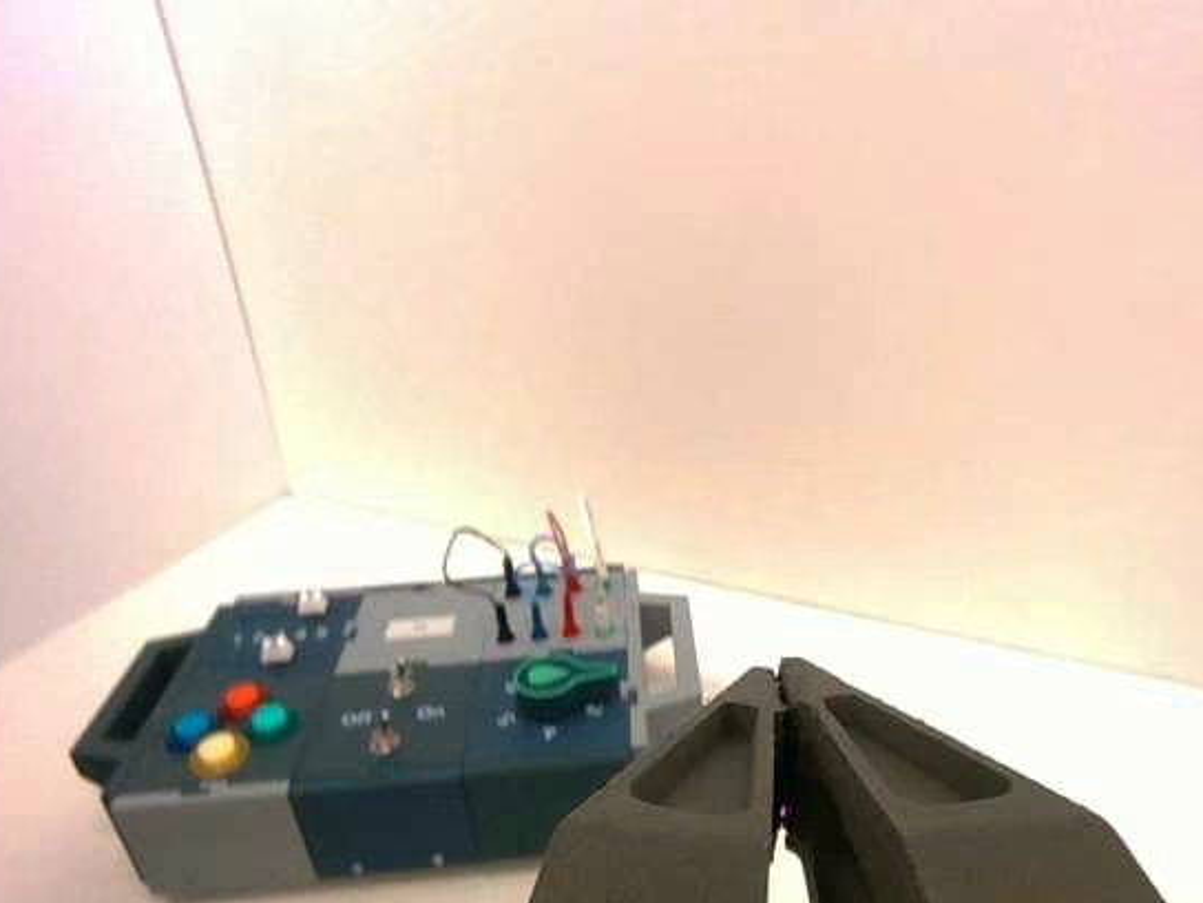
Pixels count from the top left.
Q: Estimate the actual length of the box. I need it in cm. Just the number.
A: 38.6
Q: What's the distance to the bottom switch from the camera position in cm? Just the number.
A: 57.8
